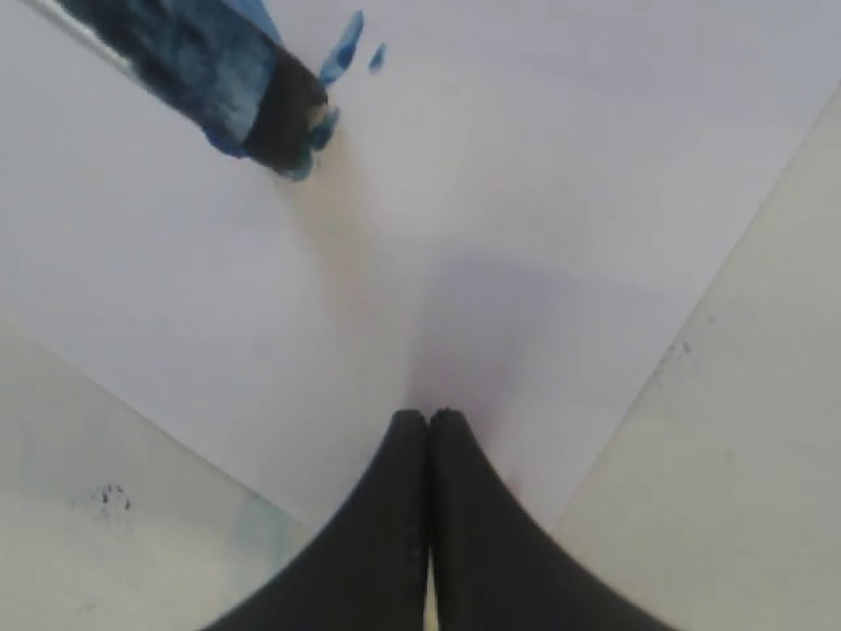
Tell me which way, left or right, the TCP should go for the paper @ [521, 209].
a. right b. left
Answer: a
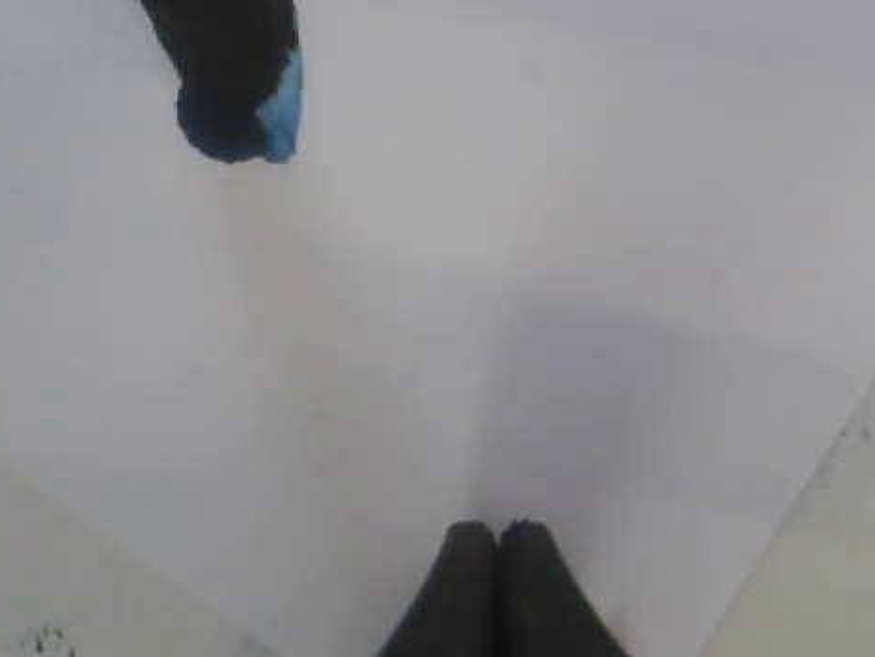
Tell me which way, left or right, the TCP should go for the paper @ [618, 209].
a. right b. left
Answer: a
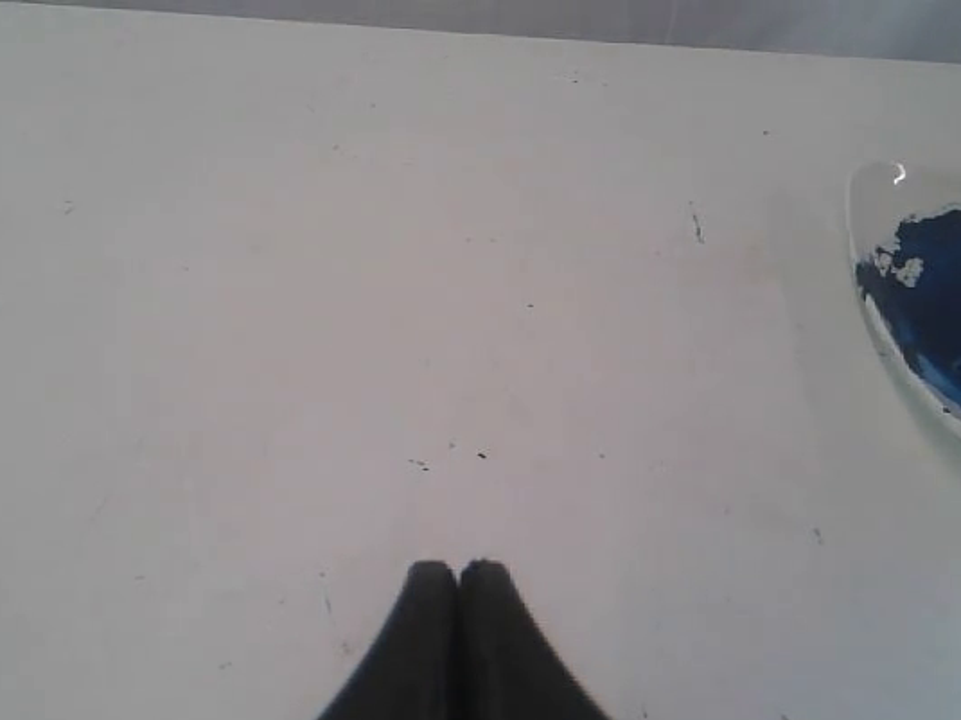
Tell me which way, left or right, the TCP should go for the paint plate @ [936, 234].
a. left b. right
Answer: b
